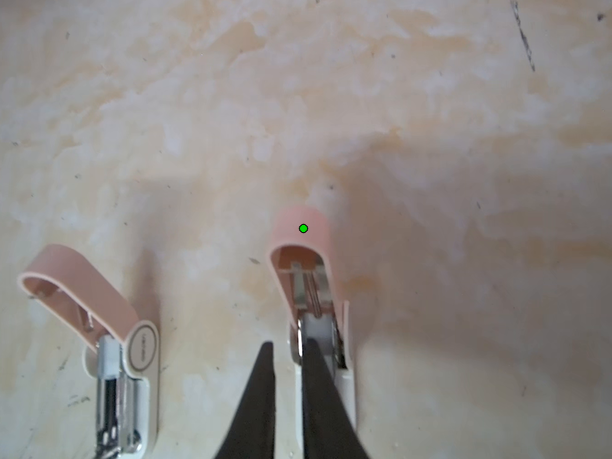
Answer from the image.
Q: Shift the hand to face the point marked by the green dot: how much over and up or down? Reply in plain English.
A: The lateral and vertical move bringing the gripper in line with the point marked by the green dot is 0.7 cm right and 3.0 cm up.
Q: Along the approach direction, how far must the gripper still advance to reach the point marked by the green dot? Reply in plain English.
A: The gripper's remaining advance to be level with the point marked by the green dot is 2.4 cm.
